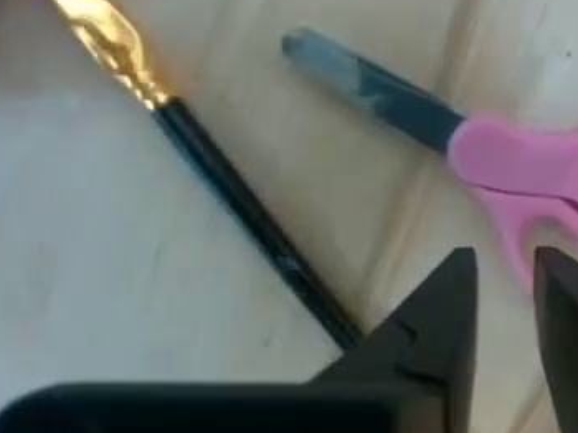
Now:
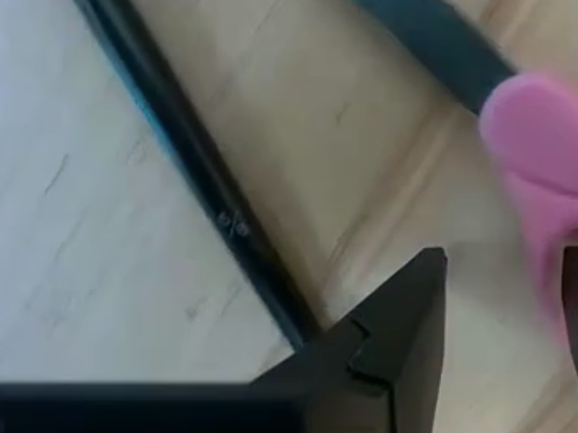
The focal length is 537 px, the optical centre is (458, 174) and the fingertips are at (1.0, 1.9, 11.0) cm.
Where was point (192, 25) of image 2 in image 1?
[238, 129]
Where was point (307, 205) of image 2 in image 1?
[338, 239]
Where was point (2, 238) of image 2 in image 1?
[123, 303]
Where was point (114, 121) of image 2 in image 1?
[192, 204]
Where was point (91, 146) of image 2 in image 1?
[180, 225]
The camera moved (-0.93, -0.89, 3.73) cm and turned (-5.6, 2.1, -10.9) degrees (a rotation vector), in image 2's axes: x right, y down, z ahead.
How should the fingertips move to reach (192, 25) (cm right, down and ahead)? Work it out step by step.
Match in image 1: (238, 129)
Lens distortion: small
With the camera's turn undone = (238, 129) rotated by (5.6, -2.1, 10.9) degrees = (229, 30)
Shift in x = 229 - 192 = 37 px
Pixels from centre = 229 - 458 = -229 px
Depth = (focal length × move right - pixels from centre × move ahead) / shift = (537 × (-0.93) - (-229) × 3.73) / 37 = (-499.41 - (-854.17)) / 37 = 354.76 / 37 = 9.6 cm
Right of the camera = (x - centre x) × depth / focal length = (192 - 458) × 9.6 / 537 = -4.8 cm
Down from the camera = (y - centre y) × depth / focal length = (25 - 174) × 9.6 / 537 = -2.7 cm
Offset = (right, down, depth) - fingertips = (-4.8, -2.7, 9.6) - (1.0, 1.9, 11.0) = (-5.8, -4.6, -1.4) cm
Would closing now pinch that exact spot? no
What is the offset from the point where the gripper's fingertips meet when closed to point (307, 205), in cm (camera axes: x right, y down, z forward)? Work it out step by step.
Match in image 1: (338, 239)
Lens distortion: small
With the camera's turn undone = (338, 239) rotated by (5.6, -2.1, 10.9) degrees = (313, 161)
Shift in y = 161 - 205 = -44 px
Pixels from centre = 161 - 174 = -13 px
Depth = (focal length × move down - pixels from centre × move ahead) / shift = (537 × (-0.89) - (-13) × 3.73) / (-44) = (-477.93 - (-48.49)) / (-44) = -429.44 / (-44) = 9.8 cm
Right of the camera = (x - centre x) × depth / focal length = (307 - 458) × 9.8 / 537 = -2.8 cm
Down from the camera = (y - centre y) × depth / focal length = (205 - 174) × 9.8 / 537 = 0.6 cm
Offset = (right, down, depth) - fingertips = (-2.8, 0.6, 9.8) - (1.0, 1.9, 11.0) = (-3.8, -1.3, -1.2) cm
Would closing now pinch that exact spot? maybe
